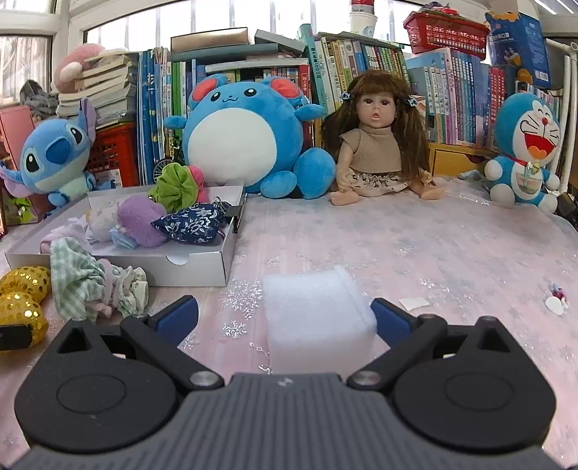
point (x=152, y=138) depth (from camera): 0.489 m
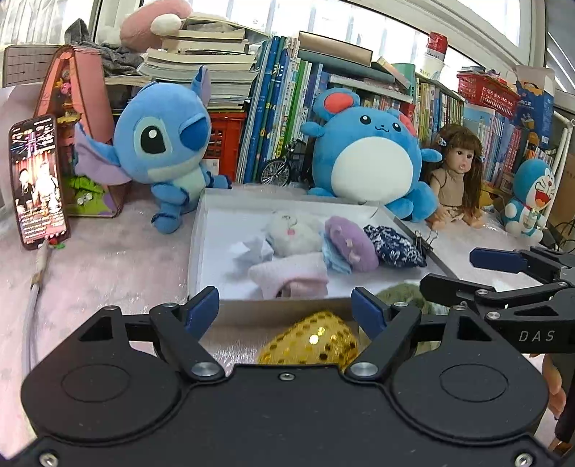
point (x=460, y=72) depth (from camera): 0.606 m
